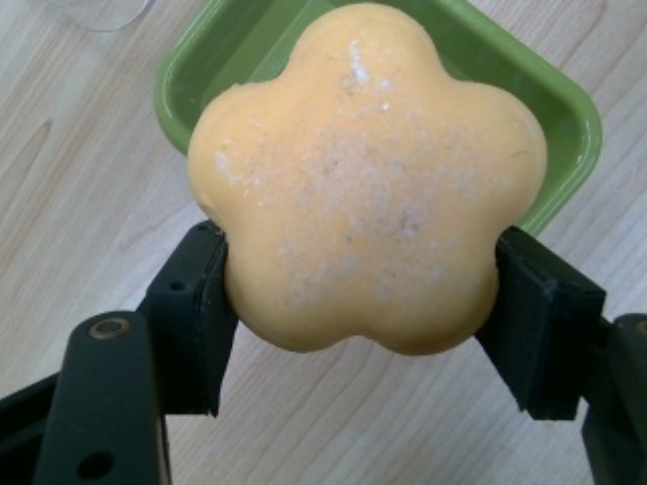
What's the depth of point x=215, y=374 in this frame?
Approx. 7.7 centimetres.
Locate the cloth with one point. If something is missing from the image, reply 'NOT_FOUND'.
NOT_FOUND
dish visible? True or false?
True.
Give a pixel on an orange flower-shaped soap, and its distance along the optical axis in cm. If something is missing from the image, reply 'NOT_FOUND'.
x=366, y=182, 7.6 centimetres
